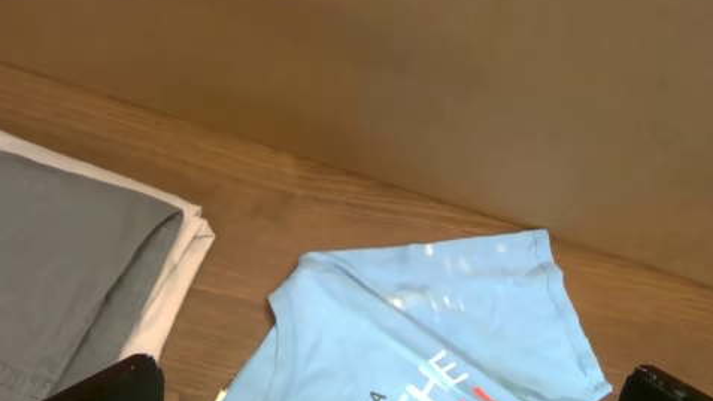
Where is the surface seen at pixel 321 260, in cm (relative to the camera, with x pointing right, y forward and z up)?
(-3.3, 47.4, -5.8)

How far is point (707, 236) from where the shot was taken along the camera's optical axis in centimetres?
46.2

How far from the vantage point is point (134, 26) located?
0.408 metres

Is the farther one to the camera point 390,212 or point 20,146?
point 390,212

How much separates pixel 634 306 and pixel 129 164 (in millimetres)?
557

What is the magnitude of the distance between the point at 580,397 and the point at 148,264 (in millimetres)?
415

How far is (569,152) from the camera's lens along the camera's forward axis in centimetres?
40.4

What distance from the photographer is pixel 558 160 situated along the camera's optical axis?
41.9 centimetres

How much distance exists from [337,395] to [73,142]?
1.136 ft

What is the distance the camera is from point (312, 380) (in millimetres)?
422

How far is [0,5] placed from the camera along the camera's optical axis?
43.1 cm

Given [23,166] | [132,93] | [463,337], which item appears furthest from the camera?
[132,93]

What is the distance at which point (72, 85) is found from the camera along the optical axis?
516mm

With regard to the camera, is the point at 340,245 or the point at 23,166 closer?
the point at 23,166

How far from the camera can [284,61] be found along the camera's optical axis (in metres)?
0.400

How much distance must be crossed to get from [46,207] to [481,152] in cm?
35.3

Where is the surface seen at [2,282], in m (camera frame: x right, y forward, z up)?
(-0.242, 0.350, -0.057)
